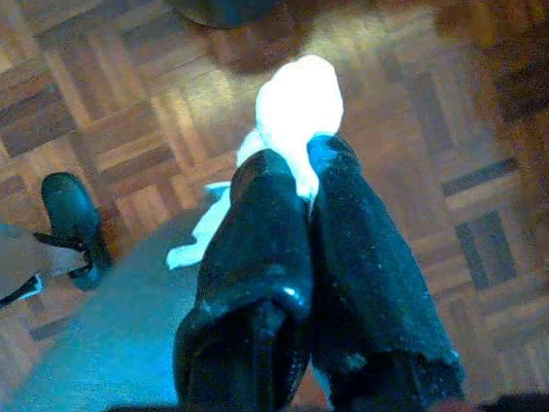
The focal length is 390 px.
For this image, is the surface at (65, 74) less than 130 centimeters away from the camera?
Yes.

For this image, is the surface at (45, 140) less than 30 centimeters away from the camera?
No.

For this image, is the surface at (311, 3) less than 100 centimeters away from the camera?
Yes.

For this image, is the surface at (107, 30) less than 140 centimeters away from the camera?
Yes.

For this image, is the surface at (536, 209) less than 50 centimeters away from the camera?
No.

